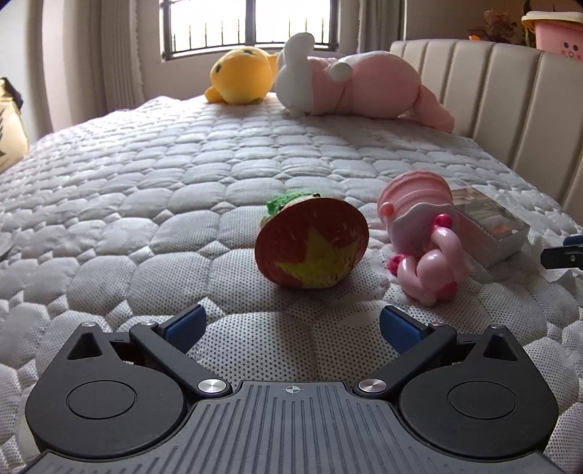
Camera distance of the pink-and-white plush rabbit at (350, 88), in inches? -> Somewhere near 23.4 in.
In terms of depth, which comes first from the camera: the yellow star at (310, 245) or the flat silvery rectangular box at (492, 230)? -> The yellow star is closer.
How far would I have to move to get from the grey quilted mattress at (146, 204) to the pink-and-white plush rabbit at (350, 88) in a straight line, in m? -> Around 0.551 m, point to point.
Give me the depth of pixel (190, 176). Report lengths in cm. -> It's 36.1 cm away.
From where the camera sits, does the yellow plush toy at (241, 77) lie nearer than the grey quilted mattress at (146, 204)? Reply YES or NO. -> NO
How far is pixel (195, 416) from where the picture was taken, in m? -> Around 0.046 m.
